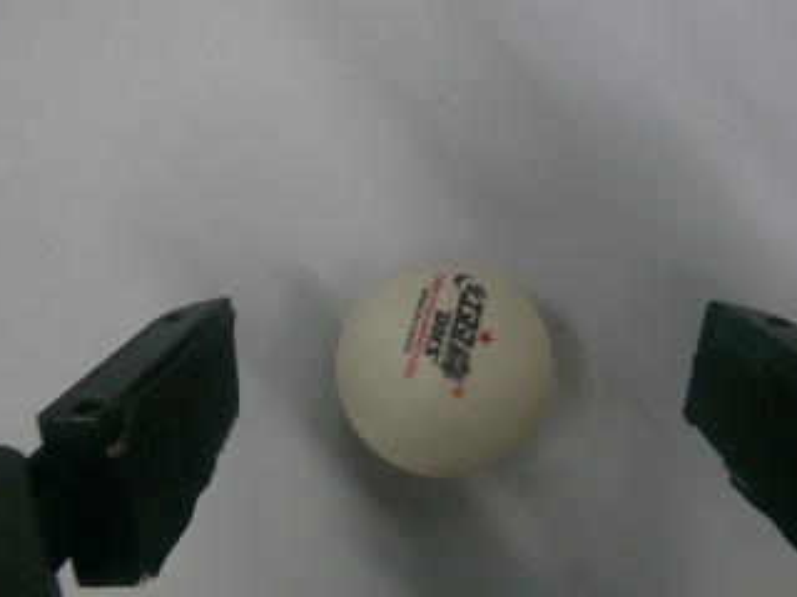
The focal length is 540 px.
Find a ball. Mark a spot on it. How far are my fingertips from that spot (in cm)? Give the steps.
Where the fingertips would meet: at (450, 329), depth ≈ 11.2 cm
Ball: at (442, 354), depth ≈ 8.3 cm
Ahead = object depth - fingertip depth = 8.3 - 11.2 = -2.9 cm
Right of the fingertips ≈ -0.4 cm
Down from the fingertips ≈ 0.2 cm
Distance = √(ahead² + right² + down²) = √((-2.9)² + (-0.4)² + 0.2²) = 2.9 cm
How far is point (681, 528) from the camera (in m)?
0.121
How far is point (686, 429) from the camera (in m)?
0.122
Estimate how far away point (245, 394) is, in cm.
12.3
